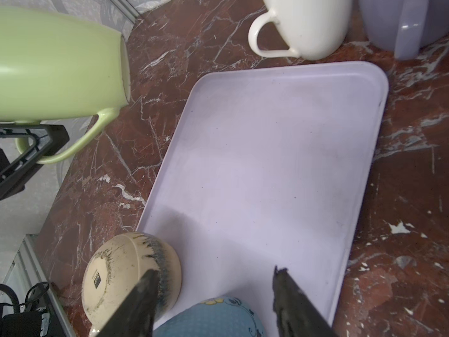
### Which answer, right or left, is the true side of the gripper where the green mug sits in the camera view?
Left.

### Which side edge, right or left, could the green mug reach only after the longer sideways trip?
Right.

